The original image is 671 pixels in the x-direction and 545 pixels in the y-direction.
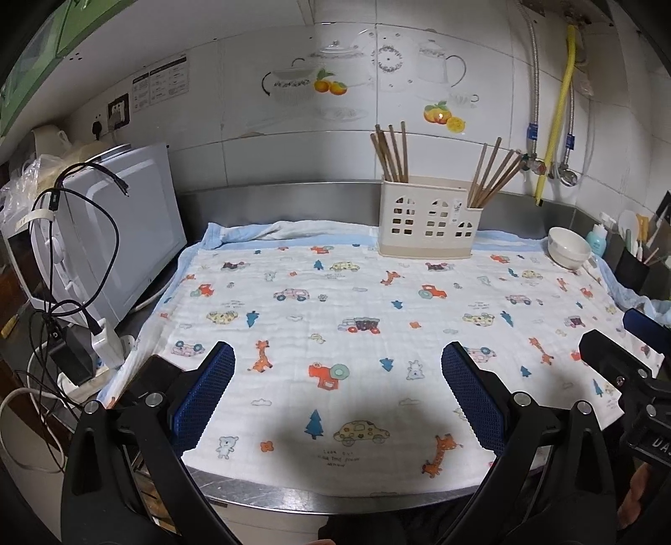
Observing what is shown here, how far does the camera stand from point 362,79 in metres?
0.412

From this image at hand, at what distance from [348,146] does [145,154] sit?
16.06 inches

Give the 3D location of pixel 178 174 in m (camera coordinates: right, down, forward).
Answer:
(-0.383, -0.234, 0.504)

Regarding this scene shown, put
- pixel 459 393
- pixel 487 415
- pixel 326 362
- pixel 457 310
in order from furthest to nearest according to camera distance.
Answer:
pixel 457 310, pixel 326 362, pixel 459 393, pixel 487 415

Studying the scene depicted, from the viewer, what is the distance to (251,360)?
0.283 metres

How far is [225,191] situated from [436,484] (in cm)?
60.9

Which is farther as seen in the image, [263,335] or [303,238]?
[303,238]

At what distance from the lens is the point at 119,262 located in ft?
1.001

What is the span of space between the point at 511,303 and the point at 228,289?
469mm

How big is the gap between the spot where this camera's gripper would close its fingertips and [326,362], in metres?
0.170

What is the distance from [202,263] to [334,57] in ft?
1.617

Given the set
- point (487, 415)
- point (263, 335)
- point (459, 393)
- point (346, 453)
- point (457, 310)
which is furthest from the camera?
point (457, 310)

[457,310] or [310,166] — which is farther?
[310,166]

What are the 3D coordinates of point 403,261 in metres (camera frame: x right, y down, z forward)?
(0.120, -0.019, 0.466)

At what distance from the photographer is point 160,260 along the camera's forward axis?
0.424 m

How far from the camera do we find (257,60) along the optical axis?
0.378m

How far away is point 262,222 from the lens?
0.554 meters

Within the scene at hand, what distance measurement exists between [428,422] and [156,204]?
1.794ft

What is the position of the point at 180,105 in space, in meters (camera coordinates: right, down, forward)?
(-0.356, -0.376, 0.411)

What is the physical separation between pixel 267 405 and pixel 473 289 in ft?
1.159

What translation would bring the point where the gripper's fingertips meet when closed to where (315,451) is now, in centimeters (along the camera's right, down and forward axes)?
(-2.1, 13.0, 6.4)

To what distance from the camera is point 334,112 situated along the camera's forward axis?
0.452 m

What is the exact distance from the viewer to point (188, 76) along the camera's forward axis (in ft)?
1.227

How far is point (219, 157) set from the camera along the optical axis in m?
0.493

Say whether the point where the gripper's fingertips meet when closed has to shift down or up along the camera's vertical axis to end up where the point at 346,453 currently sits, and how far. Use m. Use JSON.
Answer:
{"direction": "down", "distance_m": 0.131}

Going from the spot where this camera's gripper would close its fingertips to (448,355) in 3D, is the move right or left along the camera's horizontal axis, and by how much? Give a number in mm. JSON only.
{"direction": "right", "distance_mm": 50}

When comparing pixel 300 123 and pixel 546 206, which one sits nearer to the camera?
pixel 300 123
